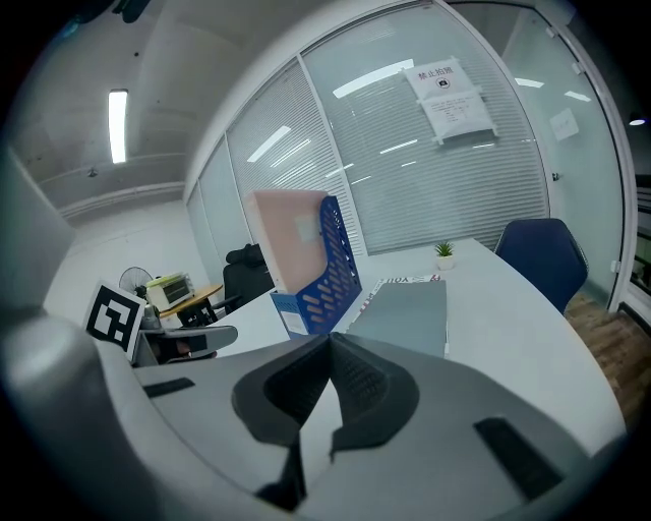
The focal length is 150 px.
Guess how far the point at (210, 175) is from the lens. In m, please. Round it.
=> It's 1.55 metres away.
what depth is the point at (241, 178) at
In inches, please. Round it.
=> I'd estimate 50 inches.
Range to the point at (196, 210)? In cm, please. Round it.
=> The point at (196, 210) sits about 203 centimetres away.
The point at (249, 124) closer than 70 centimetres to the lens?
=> no
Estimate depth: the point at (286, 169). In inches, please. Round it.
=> Roughly 39 inches.
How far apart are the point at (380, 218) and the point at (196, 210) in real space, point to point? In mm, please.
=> Just about 2814 millimetres.
